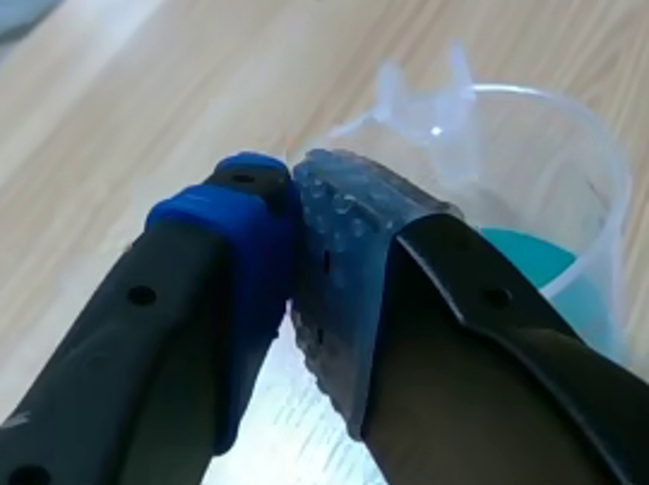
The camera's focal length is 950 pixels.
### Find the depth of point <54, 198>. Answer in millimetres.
422 mm.

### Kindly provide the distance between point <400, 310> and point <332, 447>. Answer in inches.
8.3 in.

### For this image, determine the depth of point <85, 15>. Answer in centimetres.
52.7 cm.

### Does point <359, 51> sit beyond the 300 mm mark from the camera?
Yes.

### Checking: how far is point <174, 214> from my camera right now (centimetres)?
10.6 cm.

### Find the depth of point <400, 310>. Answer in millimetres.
103 mm.

